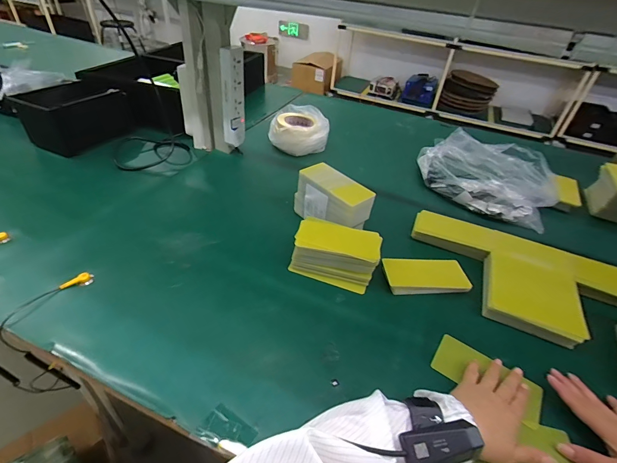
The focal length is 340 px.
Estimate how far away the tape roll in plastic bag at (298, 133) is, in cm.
97.0
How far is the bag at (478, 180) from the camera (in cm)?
87.3
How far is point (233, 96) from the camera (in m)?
0.787
